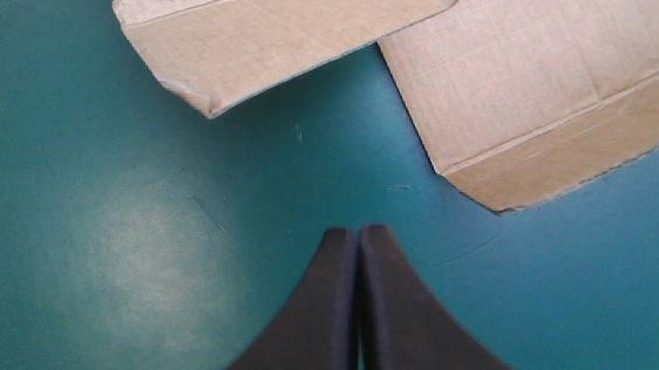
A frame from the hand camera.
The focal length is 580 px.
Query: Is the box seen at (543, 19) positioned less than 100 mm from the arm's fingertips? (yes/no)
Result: no
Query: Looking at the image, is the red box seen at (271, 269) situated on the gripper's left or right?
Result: not in this picture
